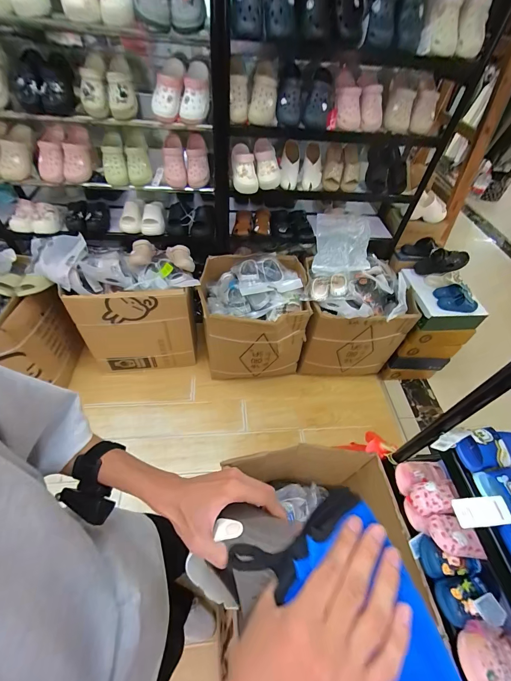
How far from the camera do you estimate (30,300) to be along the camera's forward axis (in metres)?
1.397

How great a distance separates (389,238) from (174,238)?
4.105 feet

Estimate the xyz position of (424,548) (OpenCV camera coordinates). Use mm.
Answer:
(420, 519, 723)

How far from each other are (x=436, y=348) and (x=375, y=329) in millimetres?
461

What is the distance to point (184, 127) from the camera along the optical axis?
120.4 centimetres

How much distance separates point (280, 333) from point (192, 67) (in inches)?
47.35

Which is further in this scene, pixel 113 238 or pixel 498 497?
pixel 113 238

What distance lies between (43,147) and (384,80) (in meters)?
1.553

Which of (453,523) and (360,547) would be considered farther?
(453,523)

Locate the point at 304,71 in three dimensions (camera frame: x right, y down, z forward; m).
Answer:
(0.187, -1.037, 1.118)

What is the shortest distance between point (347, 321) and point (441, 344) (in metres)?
0.624

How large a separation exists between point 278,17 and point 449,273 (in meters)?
1.367

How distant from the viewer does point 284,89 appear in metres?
1.127

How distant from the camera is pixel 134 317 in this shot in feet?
4.914

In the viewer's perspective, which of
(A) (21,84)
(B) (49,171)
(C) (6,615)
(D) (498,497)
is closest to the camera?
(C) (6,615)

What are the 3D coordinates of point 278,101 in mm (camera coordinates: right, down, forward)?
(93, -958, 1166)

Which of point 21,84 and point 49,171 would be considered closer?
point 21,84

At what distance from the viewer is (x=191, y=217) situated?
1.500 meters

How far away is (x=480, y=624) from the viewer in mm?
628

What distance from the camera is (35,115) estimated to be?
120.6 centimetres

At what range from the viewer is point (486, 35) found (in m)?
1.093

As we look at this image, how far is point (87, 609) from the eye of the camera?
29.9 cm

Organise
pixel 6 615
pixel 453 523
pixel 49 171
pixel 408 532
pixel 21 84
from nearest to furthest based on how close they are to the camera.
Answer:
pixel 6 615 < pixel 453 523 < pixel 408 532 < pixel 21 84 < pixel 49 171
